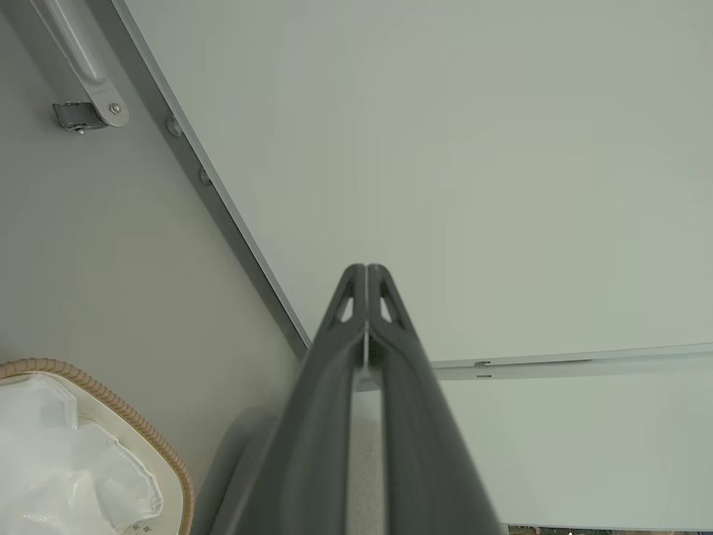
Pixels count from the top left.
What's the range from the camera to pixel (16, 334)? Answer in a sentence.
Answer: The distance from the camera to pixel (16, 334) comes out to 39.5 cm.
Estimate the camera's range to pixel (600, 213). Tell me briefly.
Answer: The photo places pixel (600, 213) at a depth of 54.9 cm.
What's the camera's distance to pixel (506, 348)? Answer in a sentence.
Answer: The distance from the camera to pixel (506, 348) comes out to 78.2 cm.
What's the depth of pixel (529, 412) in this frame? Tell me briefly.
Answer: Measured from the camera, pixel (529, 412) is 89.9 cm away.
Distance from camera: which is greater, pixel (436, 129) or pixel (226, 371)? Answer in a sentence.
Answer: Of pixel (436, 129) and pixel (226, 371), the one sitting further away is pixel (226, 371).
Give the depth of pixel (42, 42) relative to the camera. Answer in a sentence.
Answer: Relative to the camera, pixel (42, 42) sits at a depth of 44.6 cm.
